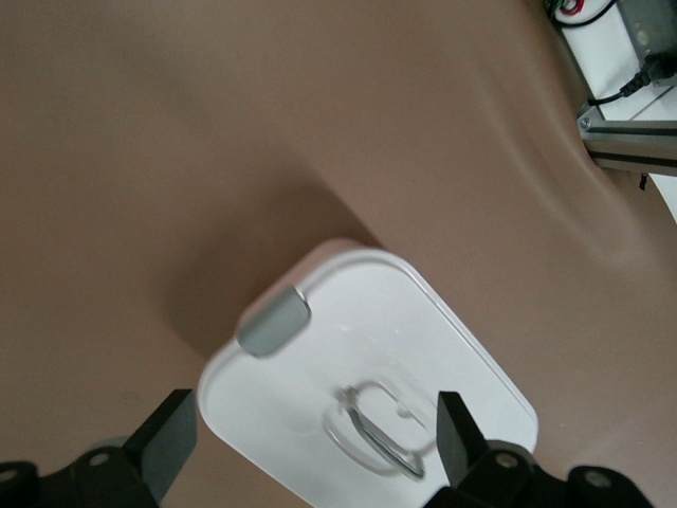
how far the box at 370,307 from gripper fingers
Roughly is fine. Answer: about 195 millimetres
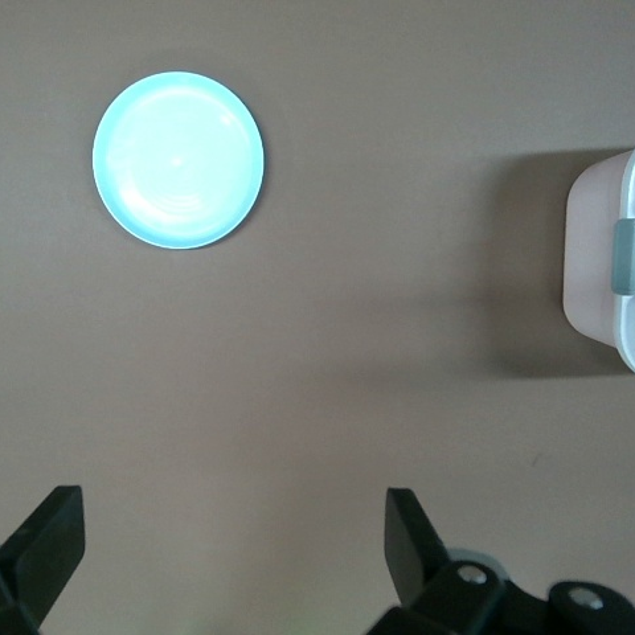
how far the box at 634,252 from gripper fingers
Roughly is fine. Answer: about 432 millimetres
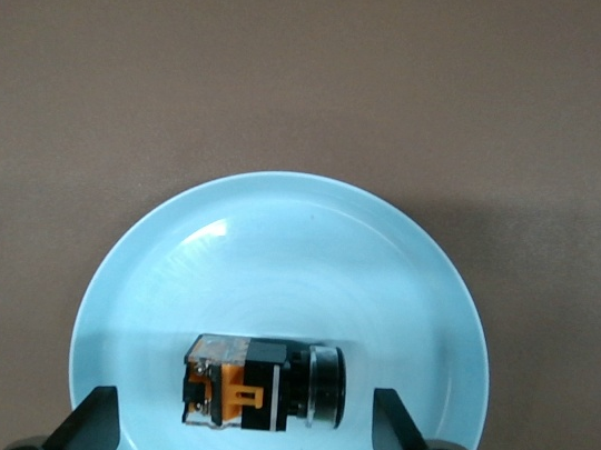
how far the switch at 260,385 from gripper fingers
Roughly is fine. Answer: about 14 millimetres
